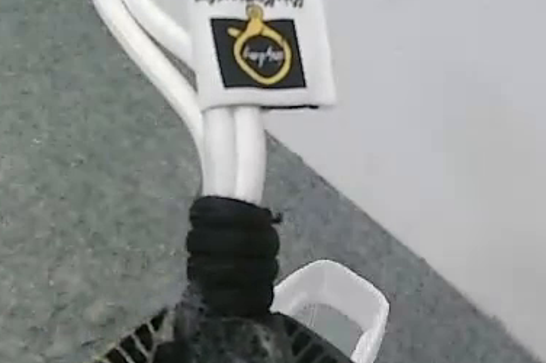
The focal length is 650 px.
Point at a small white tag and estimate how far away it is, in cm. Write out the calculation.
Position in the image: (262, 50)
Edge pixels: (192, 39), (325, 32)
Size in the image = √((325 − 192)² + (39 − 32)²) = 133 px
True size ≈ 2.6 cm
Distance = focal length × true size / size in the image = 650 × 2.6 / 133 = 12.7 cm
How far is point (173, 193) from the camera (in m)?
0.487
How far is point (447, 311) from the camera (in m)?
0.509
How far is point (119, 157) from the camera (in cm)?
49.0
